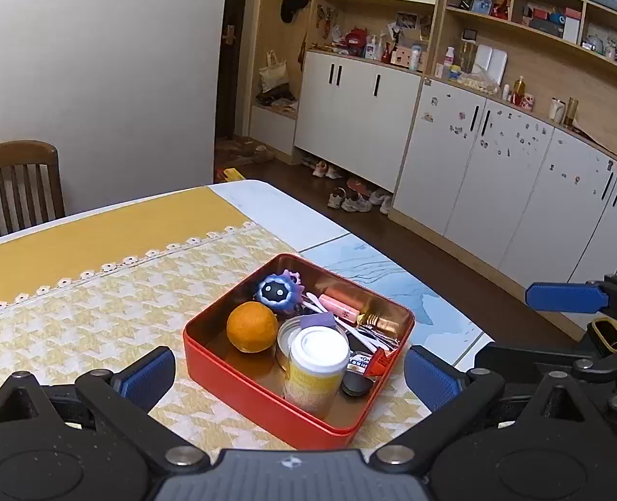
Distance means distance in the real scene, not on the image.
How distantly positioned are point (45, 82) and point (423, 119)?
1.904 metres

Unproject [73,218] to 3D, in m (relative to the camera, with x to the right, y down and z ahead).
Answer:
(-0.421, -0.062, 0.546)

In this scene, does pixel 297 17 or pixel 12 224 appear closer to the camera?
pixel 12 224

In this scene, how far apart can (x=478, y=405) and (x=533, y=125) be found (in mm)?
1935

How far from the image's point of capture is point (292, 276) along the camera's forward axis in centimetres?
43.0

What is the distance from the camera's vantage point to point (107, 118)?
1.062 m

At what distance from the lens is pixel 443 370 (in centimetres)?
10.7

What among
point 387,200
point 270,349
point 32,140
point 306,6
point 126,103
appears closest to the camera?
point 270,349

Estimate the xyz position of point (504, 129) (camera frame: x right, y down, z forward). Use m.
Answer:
(1.040, -0.641, 1.622)

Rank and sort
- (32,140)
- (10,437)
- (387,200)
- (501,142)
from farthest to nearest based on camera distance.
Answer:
(387,200), (501,142), (32,140), (10,437)

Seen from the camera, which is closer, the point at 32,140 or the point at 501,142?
the point at 32,140

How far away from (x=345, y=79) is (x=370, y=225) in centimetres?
102.4

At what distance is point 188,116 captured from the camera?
4.228 ft

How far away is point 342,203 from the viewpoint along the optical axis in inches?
93.20

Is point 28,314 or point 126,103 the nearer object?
point 28,314

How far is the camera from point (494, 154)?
5.606 ft

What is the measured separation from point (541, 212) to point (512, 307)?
1.779ft

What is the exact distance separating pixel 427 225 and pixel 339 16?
5.777ft

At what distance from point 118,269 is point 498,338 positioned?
165.4 cm

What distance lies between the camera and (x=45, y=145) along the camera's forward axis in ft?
2.664

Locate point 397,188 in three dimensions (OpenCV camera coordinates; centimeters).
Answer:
(57.4, -40.0, 224.9)

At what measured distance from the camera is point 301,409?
0.271 meters

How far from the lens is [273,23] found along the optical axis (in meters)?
2.724
